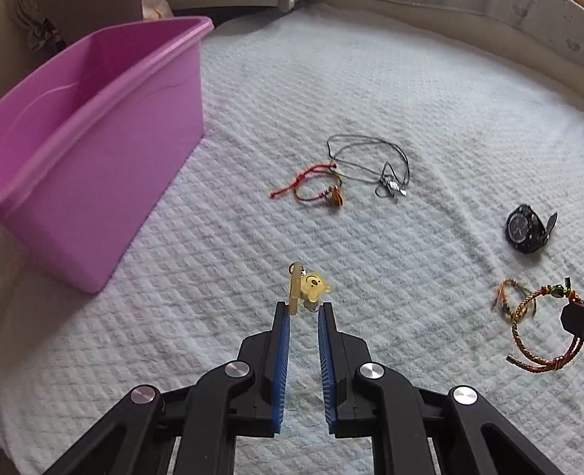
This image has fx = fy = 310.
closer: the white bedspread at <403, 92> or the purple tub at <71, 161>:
The purple tub
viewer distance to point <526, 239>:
314 millimetres
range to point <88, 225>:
243 millimetres
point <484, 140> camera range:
457 millimetres
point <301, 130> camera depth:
442 millimetres
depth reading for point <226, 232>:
341 millimetres
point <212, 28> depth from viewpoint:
304 millimetres
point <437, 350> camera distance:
261 millimetres
